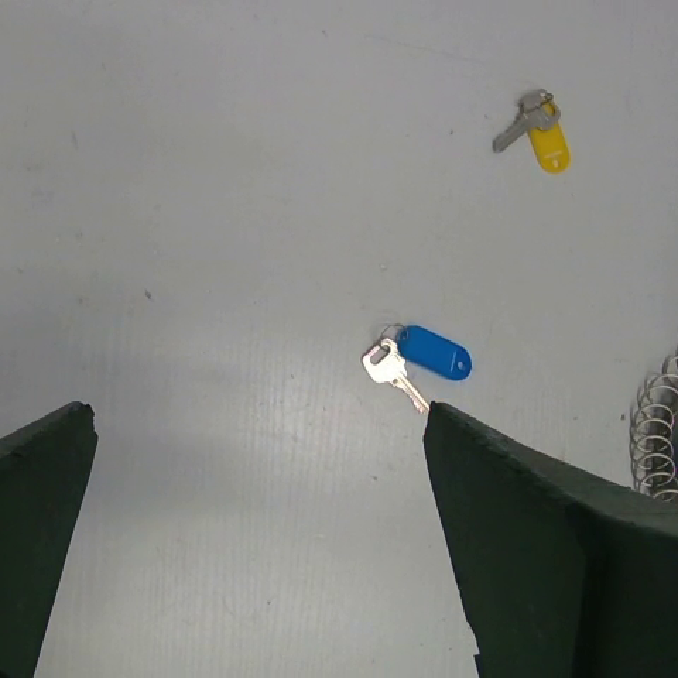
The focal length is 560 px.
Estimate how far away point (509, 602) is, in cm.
9.8
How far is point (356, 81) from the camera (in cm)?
32.5
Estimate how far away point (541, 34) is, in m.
0.35
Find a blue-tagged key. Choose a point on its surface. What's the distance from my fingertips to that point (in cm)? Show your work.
Where the fingertips would meet: pixel (260, 411), depth ≈ 14.9 cm
Blue-tagged key: pixel (421, 346), depth ≈ 31.8 cm
Forward = object depth - fingertip depth = 31.8 - 14.9 = 16.9 cm
Right of the fingertips ≈ 9.2 cm
Down from the fingertips ≈ -1.7 cm
Total distance = √(forward² + right² + down²) = √(16.9² + 9.2² + (-1.7)²) = 19.3 cm
